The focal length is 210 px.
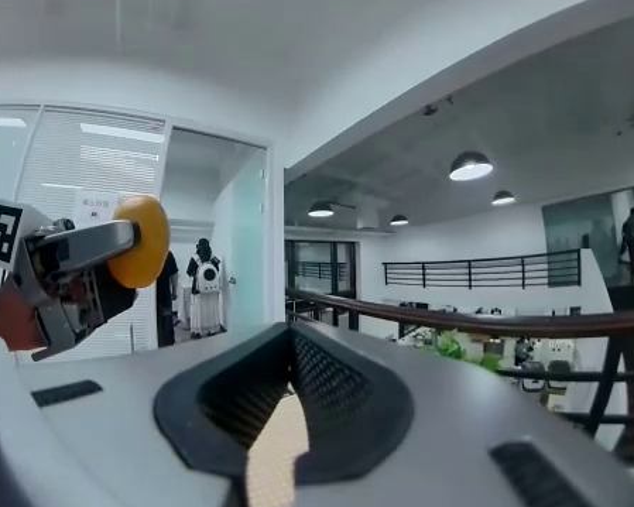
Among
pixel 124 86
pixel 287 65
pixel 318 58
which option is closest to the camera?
pixel 124 86

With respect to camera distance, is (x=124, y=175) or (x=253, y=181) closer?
(x=124, y=175)

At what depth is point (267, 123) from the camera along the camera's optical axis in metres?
1.843

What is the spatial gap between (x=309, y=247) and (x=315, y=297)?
4969mm

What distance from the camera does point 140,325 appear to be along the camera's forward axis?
117.5 cm

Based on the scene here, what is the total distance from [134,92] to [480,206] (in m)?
7.274

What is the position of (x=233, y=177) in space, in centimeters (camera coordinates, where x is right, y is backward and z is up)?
(-94.3, -218.9, 85.9)

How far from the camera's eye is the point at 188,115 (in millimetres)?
1377

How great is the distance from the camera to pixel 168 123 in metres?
1.267

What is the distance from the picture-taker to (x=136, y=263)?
14.9 cm

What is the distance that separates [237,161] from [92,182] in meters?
1.355

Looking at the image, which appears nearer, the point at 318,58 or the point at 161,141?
the point at 161,141

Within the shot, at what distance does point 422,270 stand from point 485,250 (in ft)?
6.675

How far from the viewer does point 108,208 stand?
1043mm

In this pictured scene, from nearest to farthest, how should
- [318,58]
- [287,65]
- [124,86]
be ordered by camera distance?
[124,86] → [318,58] → [287,65]

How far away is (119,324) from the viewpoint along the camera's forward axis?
3.558ft

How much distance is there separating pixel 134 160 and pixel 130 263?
1693mm

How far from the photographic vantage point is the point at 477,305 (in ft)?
18.043

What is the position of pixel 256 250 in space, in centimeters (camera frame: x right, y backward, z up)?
(-56.9, -195.3, 2.0)

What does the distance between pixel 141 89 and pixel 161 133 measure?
499 millimetres

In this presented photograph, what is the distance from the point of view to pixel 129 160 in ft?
3.662

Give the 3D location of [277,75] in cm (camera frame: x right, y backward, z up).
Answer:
(-40.9, -190.6, 203.4)

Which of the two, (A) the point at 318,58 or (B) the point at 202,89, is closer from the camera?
(B) the point at 202,89
